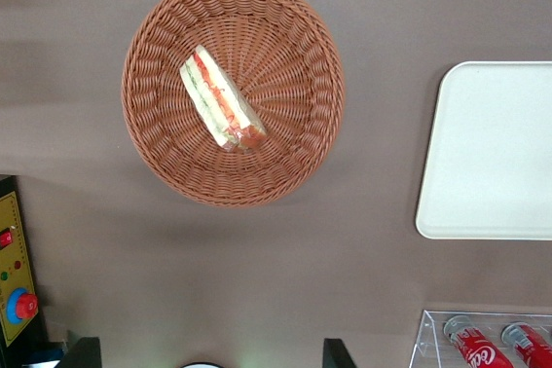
After mirroring the image left-to-right, is the basket at (172, 160) on the left or right side?
Answer:
Right.
Would shoving the tray at (493, 150) leftward bring it closer to the middle of the picture?
Answer:
Yes.
